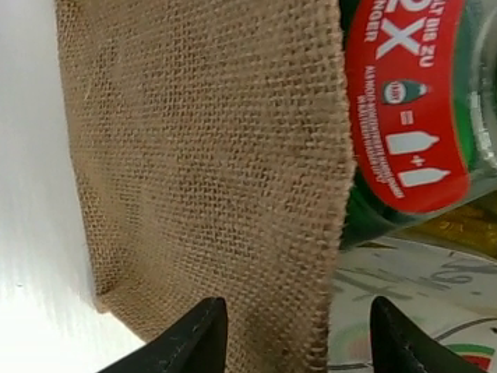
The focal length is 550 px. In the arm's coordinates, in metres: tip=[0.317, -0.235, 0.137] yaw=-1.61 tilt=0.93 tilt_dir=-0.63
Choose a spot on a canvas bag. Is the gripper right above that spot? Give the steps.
Canvas bag: pixel (201, 38)
Where the gripper would land: (138, 253)
Error right in the picture ≈ -0.019 m, after correcting for the viewing angle (in raw pixels, the point is right of the landing spot)
Error up in the picture ≈ 0.071 m
Picture right, in the arm's axes = (cos(yaw), sin(yaw)) = (cos(-1.61), sin(-1.61)) = (-0.039, -0.999)
Picture up, in the arm's axes = (-sin(yaw), cos(yaw)) = (0.999, -0.039)
Move = error right · picture right + error up · picture up = -0.019 · (-0.039, -0.999) + 0.071 · (0.999, -0.039) = (0.072, 0.016) m
Goal = tip + move = (0.317, -0.235) + (0.072, 0.016) = (0.389, -0.219) m
Length of the move = √(0.072² + 0.016²) = 0.074 m
Lined up (within 0.02 m)? 0.074 ≥ 0.02, so no
